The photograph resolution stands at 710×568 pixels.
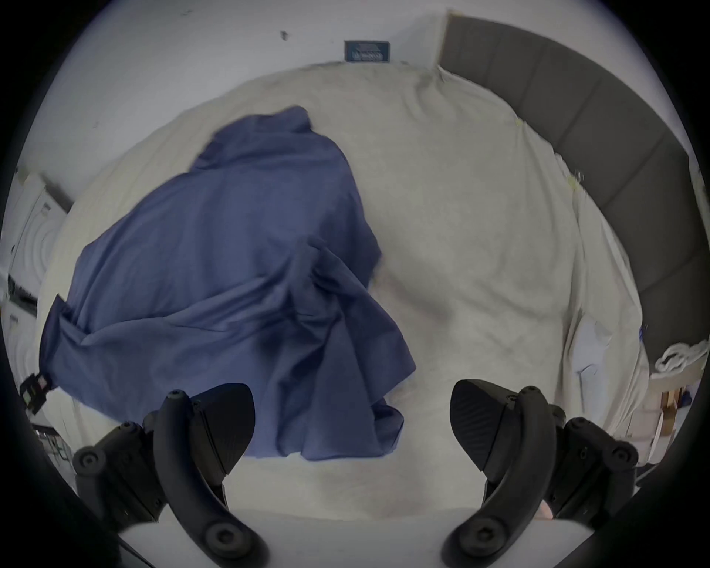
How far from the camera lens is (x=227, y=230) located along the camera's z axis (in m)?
0.194

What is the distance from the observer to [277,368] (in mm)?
162

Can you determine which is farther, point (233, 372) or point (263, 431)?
point (233, 372)

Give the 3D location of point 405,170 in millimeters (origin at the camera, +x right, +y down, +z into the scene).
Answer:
(59, -134, 220)

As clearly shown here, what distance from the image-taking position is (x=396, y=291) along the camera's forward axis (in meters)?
0.171

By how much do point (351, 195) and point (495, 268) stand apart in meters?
0.164

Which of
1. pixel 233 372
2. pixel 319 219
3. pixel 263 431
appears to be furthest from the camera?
pixel 319 219

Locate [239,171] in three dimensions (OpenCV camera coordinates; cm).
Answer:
(-15.6, -15.2, 22.8)

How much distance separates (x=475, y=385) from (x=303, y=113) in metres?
0.407

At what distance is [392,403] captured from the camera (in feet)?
0.468

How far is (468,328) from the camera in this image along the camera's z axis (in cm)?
16.0

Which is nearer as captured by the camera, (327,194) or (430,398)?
(430,398)

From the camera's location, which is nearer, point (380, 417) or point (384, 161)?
point (380, 417)

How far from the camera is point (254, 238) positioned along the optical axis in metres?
0.190

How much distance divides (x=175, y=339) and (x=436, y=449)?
0.830ft

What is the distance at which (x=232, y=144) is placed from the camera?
0.232 metres

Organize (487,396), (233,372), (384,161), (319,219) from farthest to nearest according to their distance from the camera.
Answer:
(384,161)
(319,219)
(233,372)
(487,396)

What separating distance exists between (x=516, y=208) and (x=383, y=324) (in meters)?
0.220

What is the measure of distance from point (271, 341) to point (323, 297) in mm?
56

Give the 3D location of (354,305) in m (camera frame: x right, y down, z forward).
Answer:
(-0.001, 0.016, 0.166)

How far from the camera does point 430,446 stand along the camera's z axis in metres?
0.129

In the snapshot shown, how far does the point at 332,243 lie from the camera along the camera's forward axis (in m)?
0.182

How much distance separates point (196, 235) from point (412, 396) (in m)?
0.274
